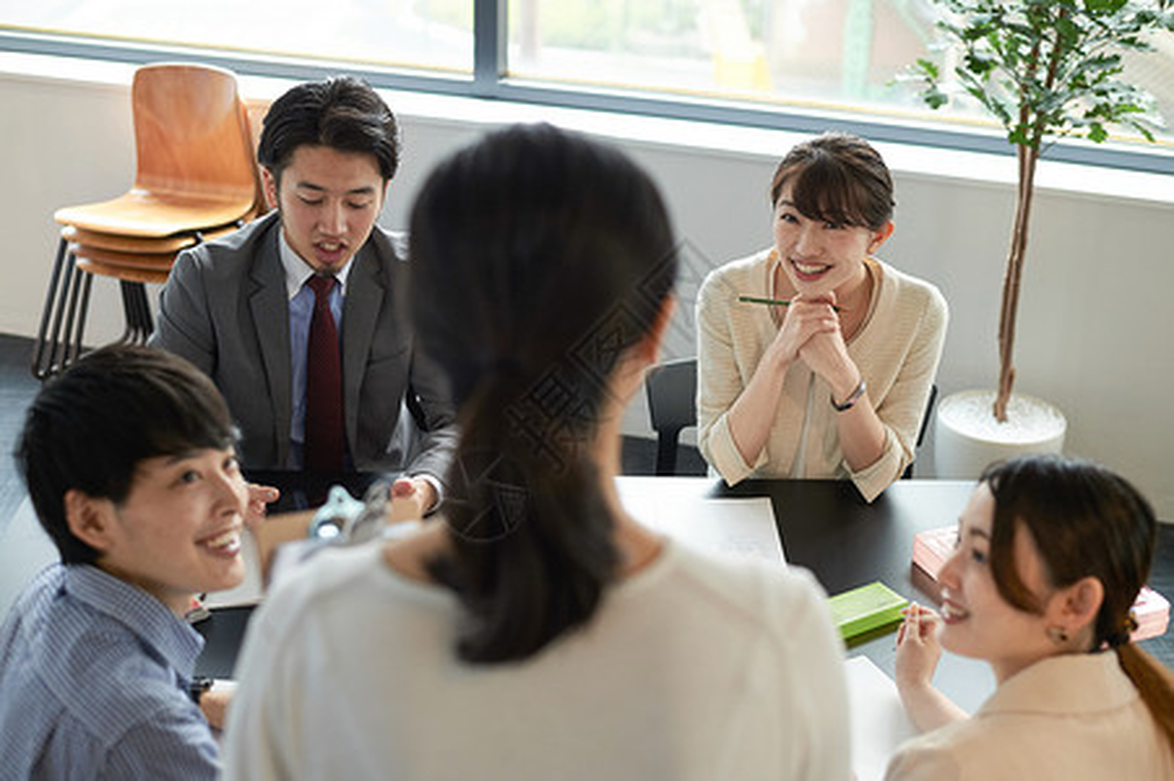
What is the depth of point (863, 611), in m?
1.87
